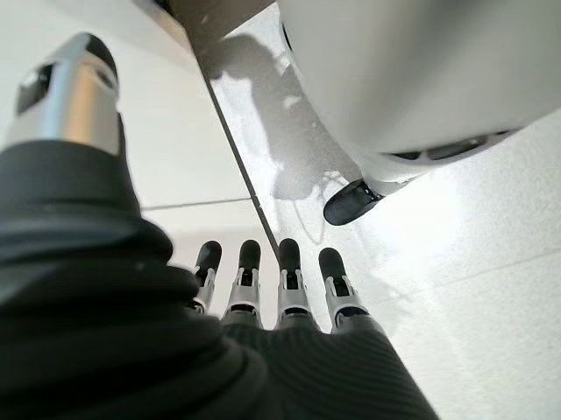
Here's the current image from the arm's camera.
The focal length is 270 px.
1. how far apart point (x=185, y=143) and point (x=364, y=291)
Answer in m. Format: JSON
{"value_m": 0.46}
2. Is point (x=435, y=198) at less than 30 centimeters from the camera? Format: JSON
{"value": false}
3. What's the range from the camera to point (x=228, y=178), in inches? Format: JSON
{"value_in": 20}
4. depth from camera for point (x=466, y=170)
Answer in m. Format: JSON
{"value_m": 0.52}
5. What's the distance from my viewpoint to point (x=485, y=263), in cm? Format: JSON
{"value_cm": 51}
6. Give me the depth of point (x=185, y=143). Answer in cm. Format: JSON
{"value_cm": 41}
